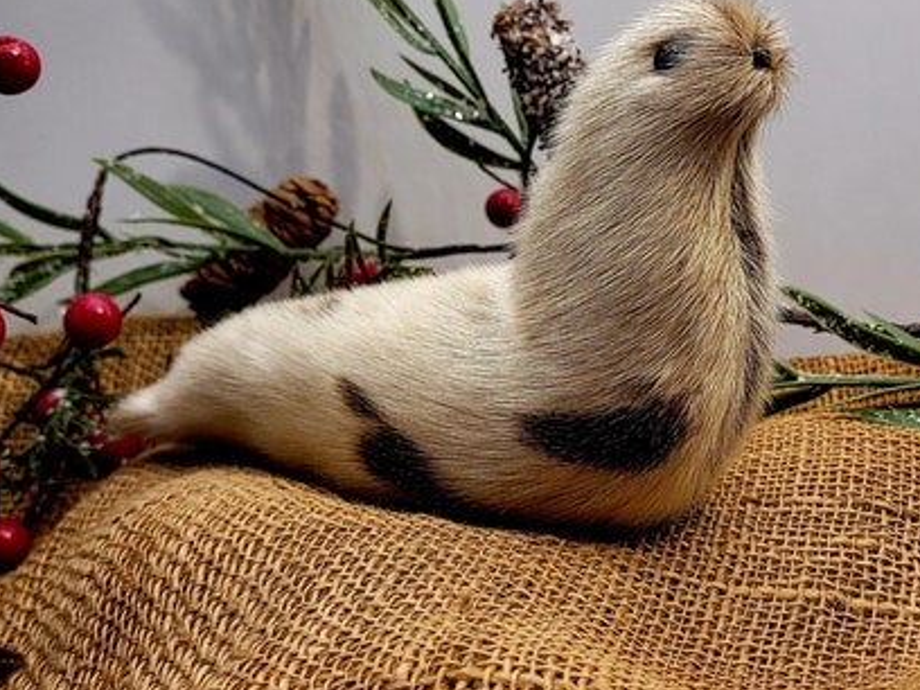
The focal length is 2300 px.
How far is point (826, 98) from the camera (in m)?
0.497
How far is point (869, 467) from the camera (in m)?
0.400
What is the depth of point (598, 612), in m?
0.362
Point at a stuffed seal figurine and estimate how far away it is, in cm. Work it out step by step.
Position in the image: (540, 321)
Edges: (289, 470), (783, 84)
Span in the image = sqrt((783 - 289)**2 + (470 - 84)**2) = 627 px
True span ~ 10.4 cm
Depth = focal length * true span / span in the image = 2300 * 10.4 / 627 = 38.1 cm
